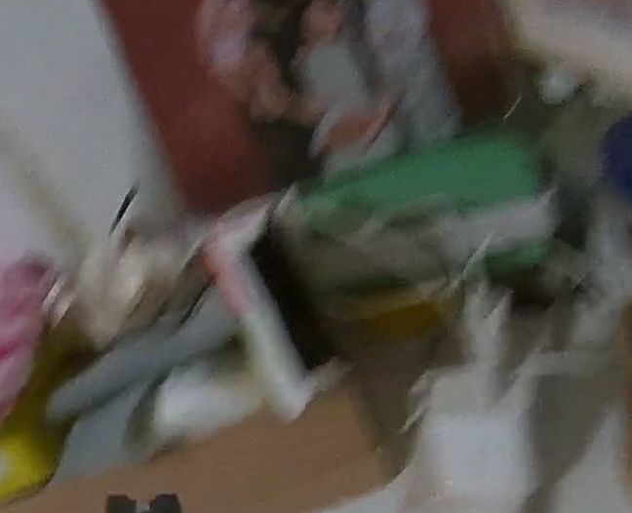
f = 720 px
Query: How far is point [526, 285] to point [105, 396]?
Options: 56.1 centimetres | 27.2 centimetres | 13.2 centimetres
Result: 27.2 centimetres
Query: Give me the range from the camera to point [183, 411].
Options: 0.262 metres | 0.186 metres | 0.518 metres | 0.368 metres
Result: 0.368 metres
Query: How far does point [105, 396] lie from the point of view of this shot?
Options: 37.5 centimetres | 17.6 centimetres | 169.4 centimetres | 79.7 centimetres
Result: 37.5 centimetres
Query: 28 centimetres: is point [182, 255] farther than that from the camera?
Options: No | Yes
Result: Yes
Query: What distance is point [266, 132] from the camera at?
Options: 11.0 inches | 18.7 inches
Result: 18.7 inches
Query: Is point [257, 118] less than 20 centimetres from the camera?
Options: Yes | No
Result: No
